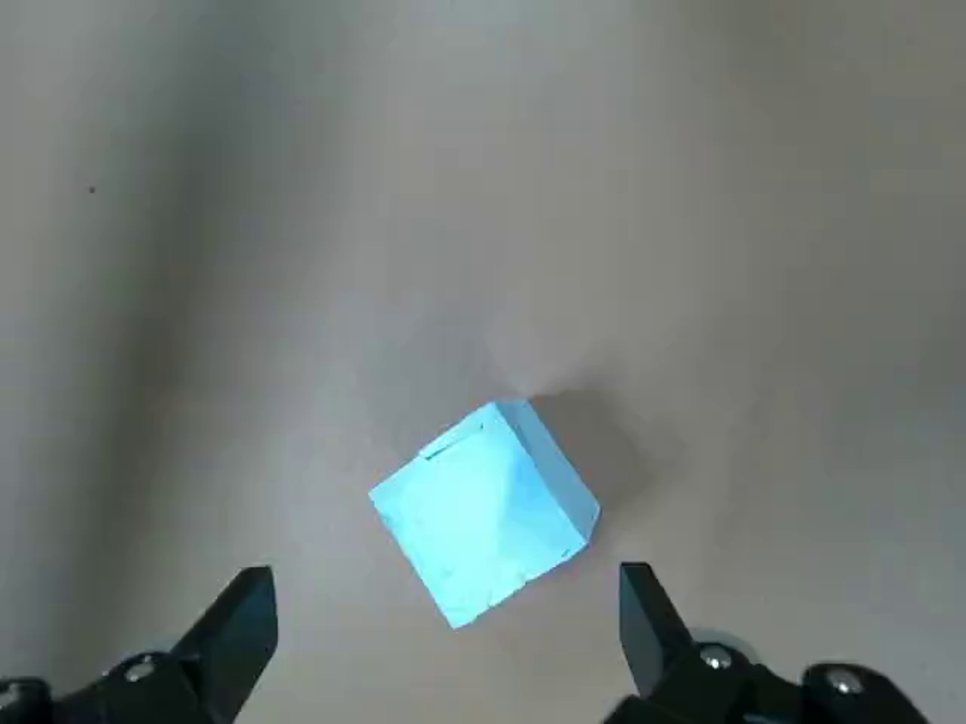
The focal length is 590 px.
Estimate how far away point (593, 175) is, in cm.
25.9
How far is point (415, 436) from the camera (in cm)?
27.9
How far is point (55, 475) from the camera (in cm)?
33.8
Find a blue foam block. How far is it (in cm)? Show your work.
Location: (488, 509)
Endpoints: (441, 436), (533, 578)
Apparent size = sqrt((533 - 441)**2 + (578 - 436)**2) = 169 px
Physical size ~ 5.9 cm
Depth = focal length * physical size / apparent size = 590 * 5.9 / 169 = 20.6 cm
